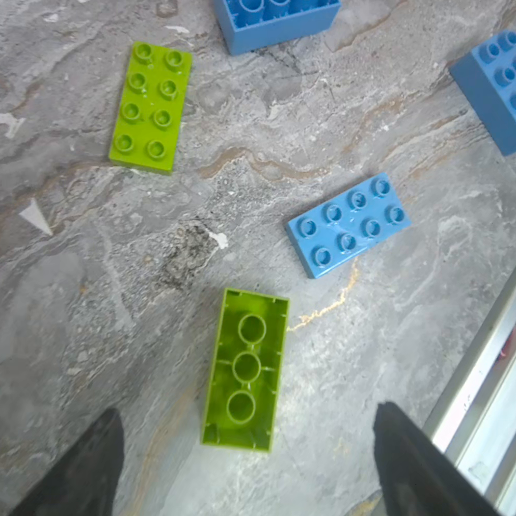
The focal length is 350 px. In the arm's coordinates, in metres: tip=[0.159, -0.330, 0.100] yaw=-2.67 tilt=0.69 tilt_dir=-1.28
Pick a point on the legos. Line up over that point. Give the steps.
Legos: pixel (152, 107)
Spot straight below the gripper: (229, 370)
Gap right in the image ~ -0.042 m
Gap up in the image ~ 0.123 m
Image right, in the arm's axes = (cos(yaw), sin(yaw)) = (cos(-2.67), sin(-2.67)) = (-0.891, -0.454)
Image up, in the arm's axes = (-sin(yaw), cos(yaw)) = (0.454, -0.891)
Move = gap right * image right + gap up * image up = -0.042 * (-0.891, -0.454) + 0.123 * (0.454, -0.891) = (0.093, -0.091) m
New position = tip + move = (0.159, -0.330) + (0.093, -0.091) = (0.252, -0.421) m
Length of the move = sqrt(0.093**2 + (-0.091)**2) = 0.130 m
Lined up before moving (within 0.02 m)? 0.130 >= 0.02, so no
